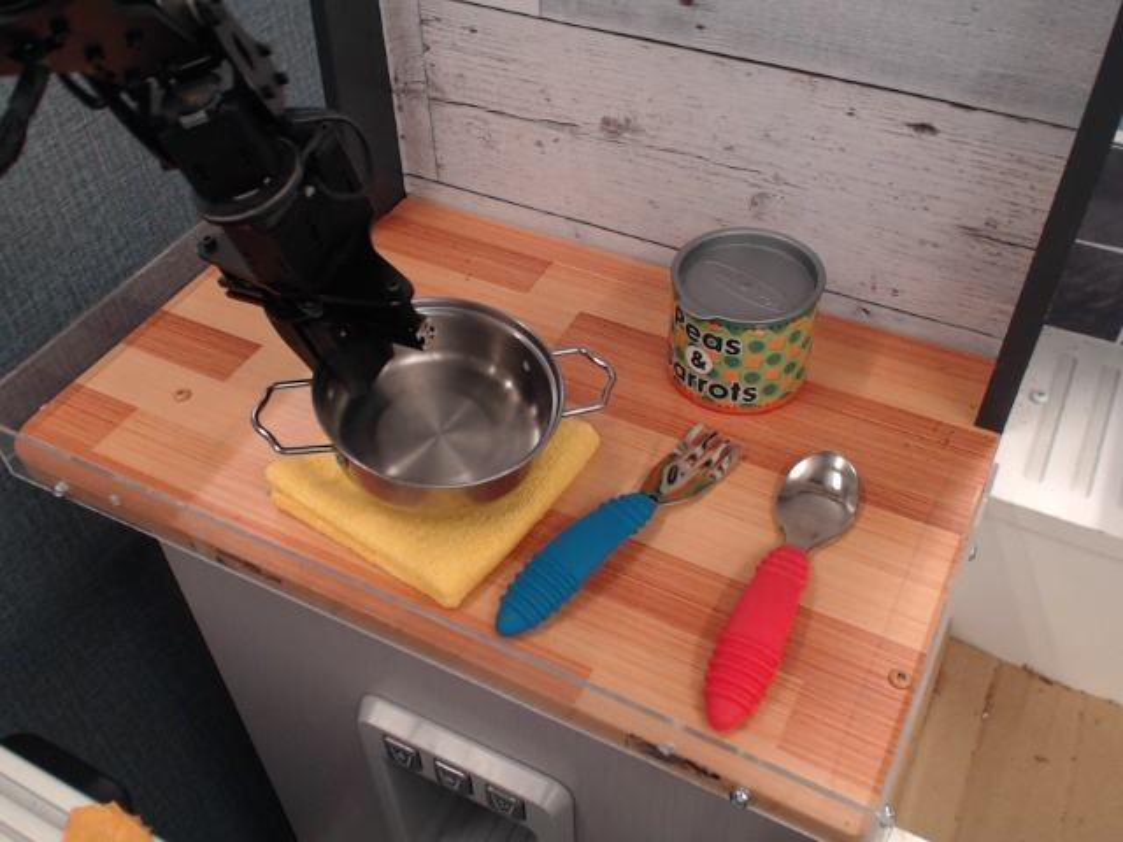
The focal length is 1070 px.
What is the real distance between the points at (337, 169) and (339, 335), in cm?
6.3
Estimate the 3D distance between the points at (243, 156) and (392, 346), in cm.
11.7
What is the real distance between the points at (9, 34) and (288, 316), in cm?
16.8
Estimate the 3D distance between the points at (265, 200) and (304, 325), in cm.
7.7
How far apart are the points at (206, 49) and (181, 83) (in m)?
0.04
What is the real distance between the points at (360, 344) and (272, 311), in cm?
3.7
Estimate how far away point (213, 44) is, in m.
0.32
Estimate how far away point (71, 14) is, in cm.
26.3
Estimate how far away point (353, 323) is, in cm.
41.4
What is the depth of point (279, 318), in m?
0.42
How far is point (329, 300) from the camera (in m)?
0.41
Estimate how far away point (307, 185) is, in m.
0.38
